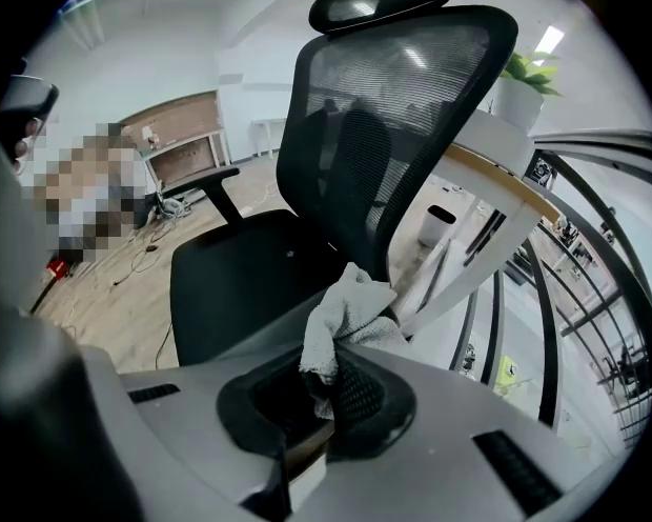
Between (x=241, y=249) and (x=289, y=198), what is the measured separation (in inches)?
8.65

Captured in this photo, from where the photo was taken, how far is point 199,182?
0.357 metres

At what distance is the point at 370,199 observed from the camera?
0.250 meters

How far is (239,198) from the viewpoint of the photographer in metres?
1.561

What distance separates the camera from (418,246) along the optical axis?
1142mm

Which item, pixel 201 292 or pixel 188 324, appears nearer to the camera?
pixel 188 324

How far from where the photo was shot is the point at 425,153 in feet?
0.537

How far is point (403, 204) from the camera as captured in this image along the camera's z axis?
0.673ft

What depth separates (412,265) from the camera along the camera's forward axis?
3.307 feet

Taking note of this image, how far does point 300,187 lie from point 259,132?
132.00 inches

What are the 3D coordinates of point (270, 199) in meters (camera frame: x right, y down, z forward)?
(-0.568, -0.637, 1.530)

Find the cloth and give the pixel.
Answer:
[348,318]

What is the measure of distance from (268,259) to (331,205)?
0.693 feet

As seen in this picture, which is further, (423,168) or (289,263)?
(289,263)

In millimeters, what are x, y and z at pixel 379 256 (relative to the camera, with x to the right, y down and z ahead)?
(92, -8, 267)

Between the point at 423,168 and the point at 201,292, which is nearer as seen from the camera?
the point at 423,168

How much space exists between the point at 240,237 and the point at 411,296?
908 millimetres

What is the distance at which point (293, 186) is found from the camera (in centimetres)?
42.9

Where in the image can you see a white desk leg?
(492,257)
